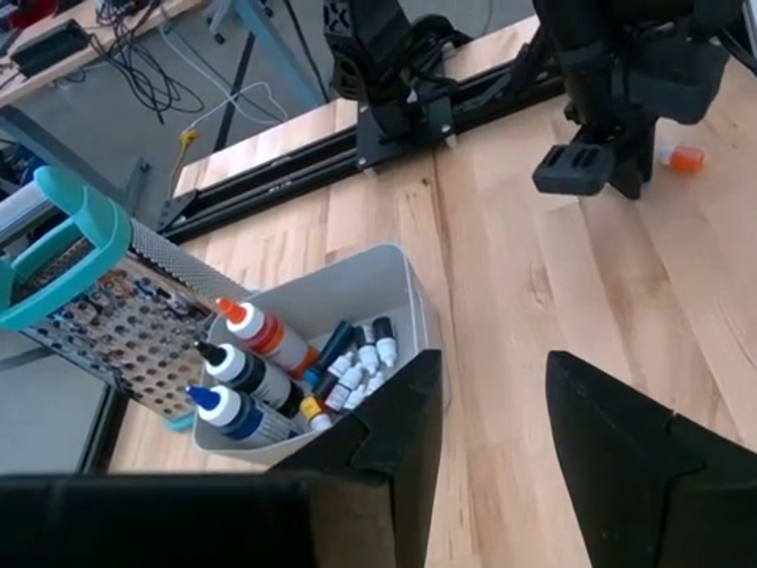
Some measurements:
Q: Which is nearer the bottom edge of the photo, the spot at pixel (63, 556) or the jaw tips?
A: The spot at pixel (63, 556) is closer to the bottom edge than the jaw tips.
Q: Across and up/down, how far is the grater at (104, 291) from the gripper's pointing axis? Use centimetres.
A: The gripper should go 28.5cm left and 8.3cm down.
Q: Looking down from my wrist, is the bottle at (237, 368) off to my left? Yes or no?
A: Yes.
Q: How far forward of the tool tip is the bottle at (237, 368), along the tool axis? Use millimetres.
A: 260mm.
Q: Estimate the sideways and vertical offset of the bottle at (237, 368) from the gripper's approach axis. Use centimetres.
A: Move the gripper 18.0cm left and 14.1cm down.
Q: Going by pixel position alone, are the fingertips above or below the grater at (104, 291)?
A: In the picture, the fingertips are below the grater at (104, 291).
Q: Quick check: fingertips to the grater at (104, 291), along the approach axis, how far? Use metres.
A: The grater at (104, 291): 0.279m.
